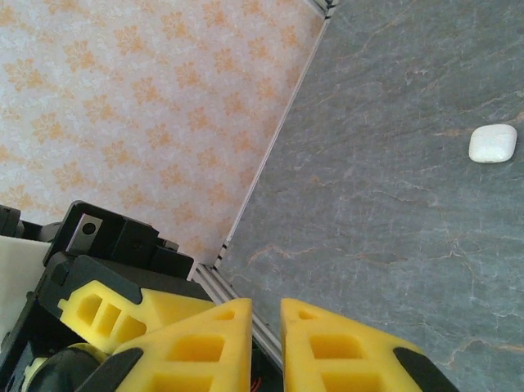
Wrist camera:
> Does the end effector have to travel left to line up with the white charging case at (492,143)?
No
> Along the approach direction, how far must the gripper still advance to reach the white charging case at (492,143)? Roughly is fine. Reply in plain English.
Approx. 29 centimetres.
